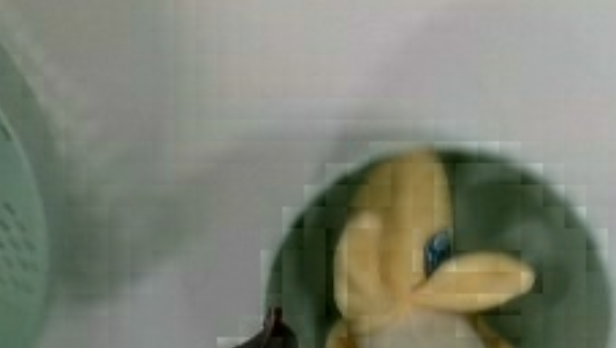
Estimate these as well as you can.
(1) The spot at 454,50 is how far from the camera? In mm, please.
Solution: 318 mm
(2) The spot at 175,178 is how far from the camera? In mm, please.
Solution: 335 mm
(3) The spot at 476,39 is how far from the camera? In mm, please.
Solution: 318 mm
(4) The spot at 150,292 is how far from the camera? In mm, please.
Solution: 334 mm
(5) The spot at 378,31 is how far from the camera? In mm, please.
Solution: 318 mm
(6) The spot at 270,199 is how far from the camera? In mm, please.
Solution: 336 mm
